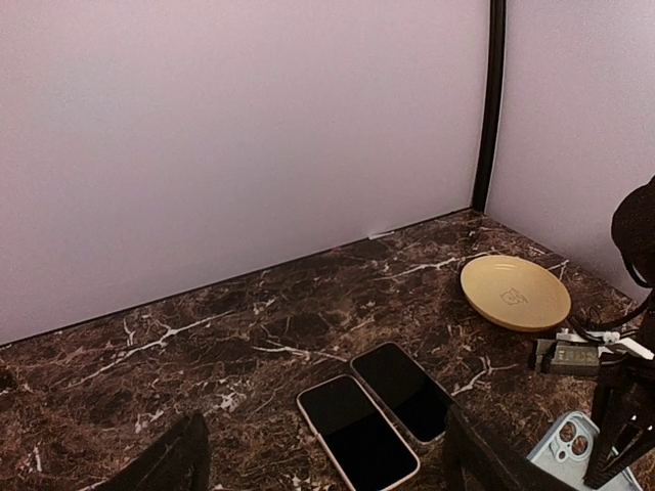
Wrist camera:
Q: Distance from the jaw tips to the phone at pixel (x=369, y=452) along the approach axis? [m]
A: About 0.139 m along the axis.
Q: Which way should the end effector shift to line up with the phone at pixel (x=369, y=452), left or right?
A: For the phone at pixel (x=369, y=452), it's right.
